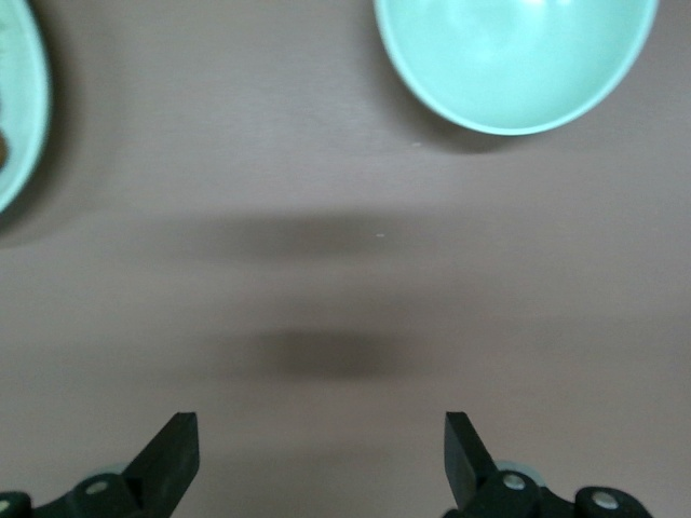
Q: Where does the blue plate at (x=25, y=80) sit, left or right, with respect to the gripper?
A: left
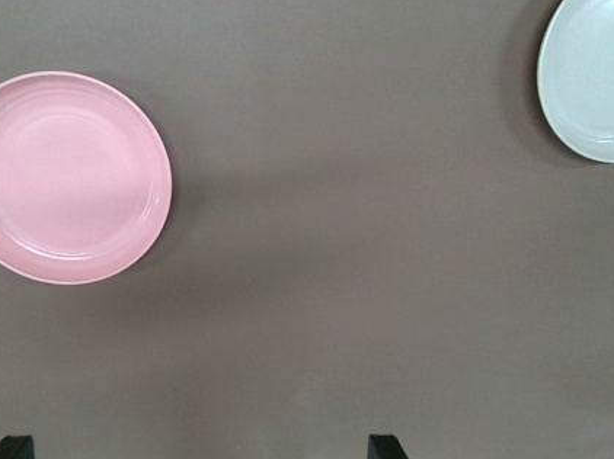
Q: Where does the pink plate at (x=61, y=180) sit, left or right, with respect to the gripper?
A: left
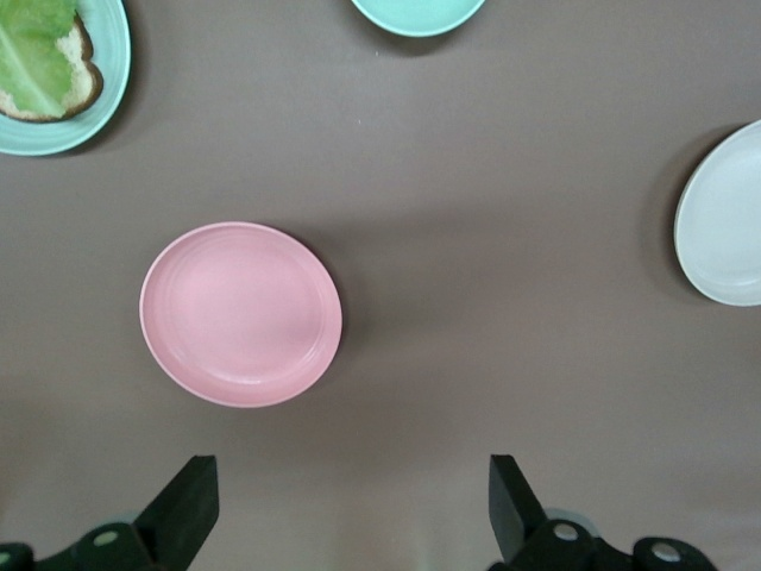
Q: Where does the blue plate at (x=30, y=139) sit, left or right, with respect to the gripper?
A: left
